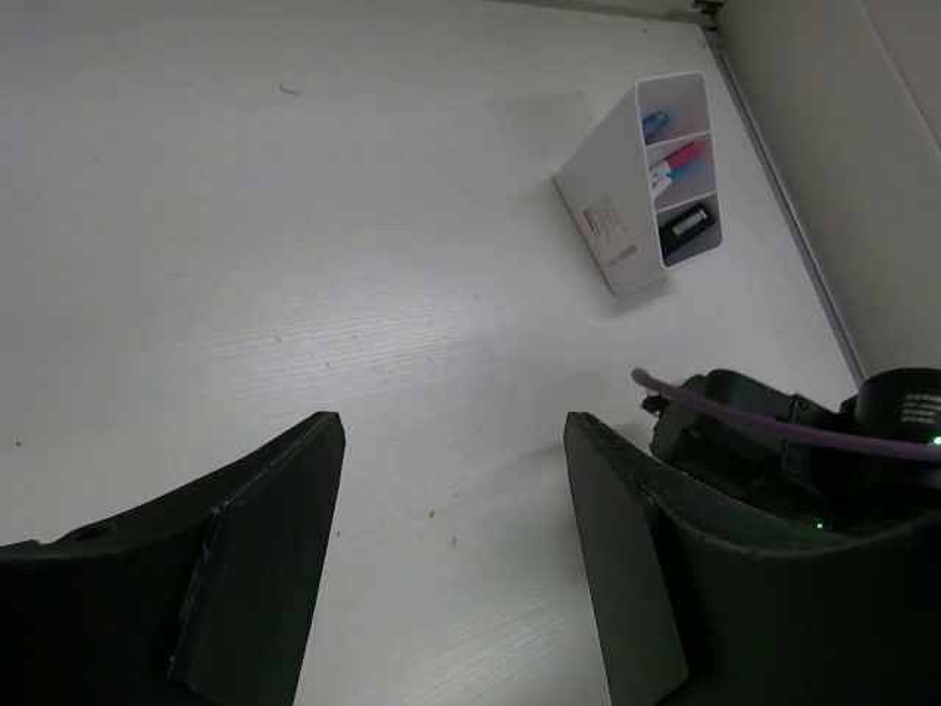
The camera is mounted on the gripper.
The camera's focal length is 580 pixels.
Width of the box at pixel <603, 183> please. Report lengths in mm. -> 139 millimetres.
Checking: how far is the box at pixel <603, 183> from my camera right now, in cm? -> 52.5 centimetres.
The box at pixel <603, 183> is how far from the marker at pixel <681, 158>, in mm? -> 77 millimetres.
